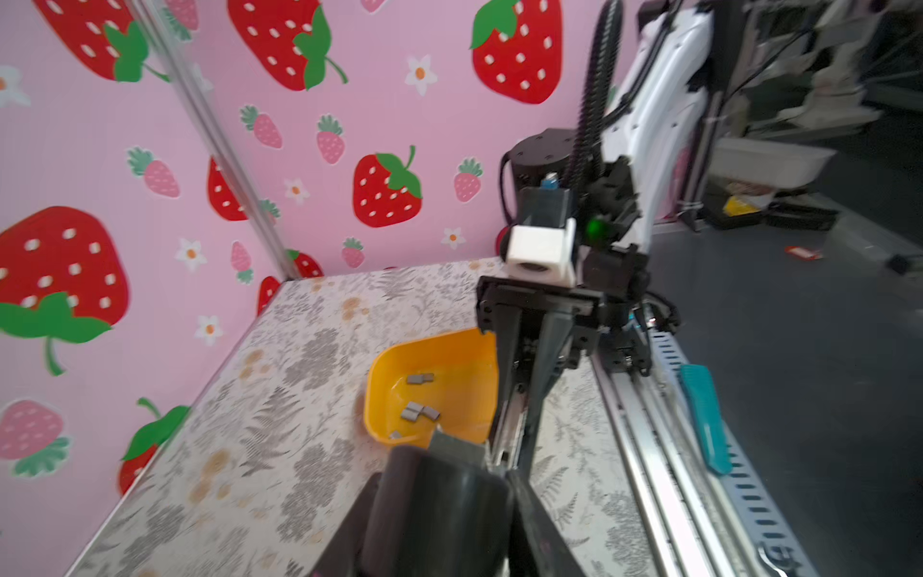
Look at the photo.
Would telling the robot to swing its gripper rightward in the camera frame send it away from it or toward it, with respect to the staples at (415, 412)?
away from it
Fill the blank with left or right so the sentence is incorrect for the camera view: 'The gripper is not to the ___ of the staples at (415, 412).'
right
